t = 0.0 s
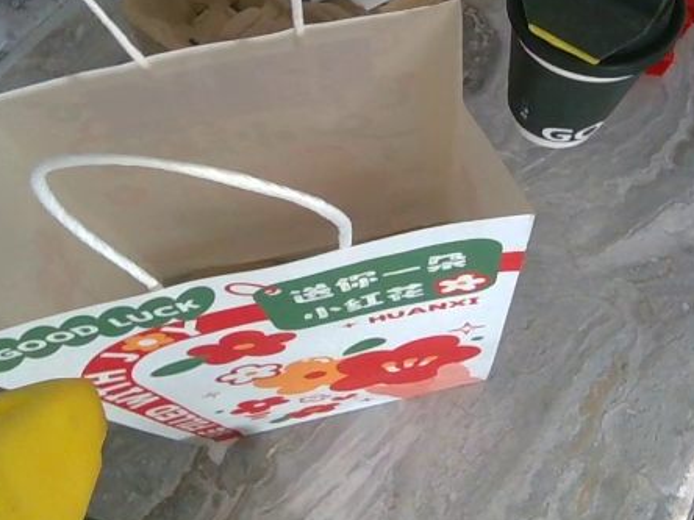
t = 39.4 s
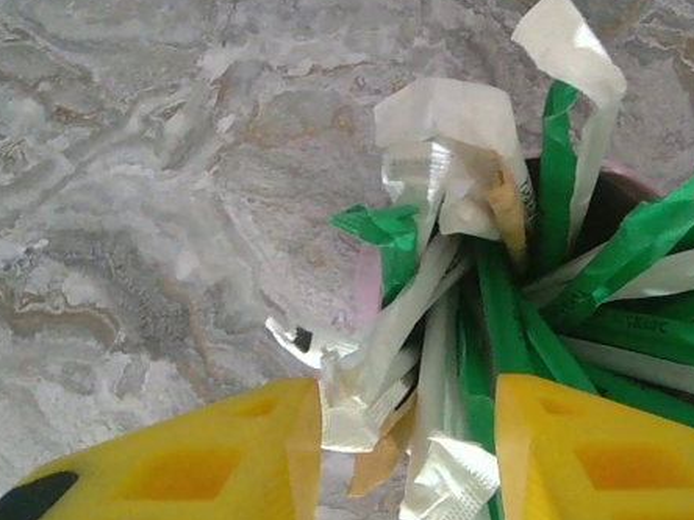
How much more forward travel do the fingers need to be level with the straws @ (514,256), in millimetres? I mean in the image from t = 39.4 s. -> 81 millimeters
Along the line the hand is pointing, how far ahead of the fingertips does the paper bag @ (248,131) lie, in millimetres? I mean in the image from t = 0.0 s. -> 222 millimeters
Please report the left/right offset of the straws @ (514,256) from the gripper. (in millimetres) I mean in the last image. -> right 32 millimeters
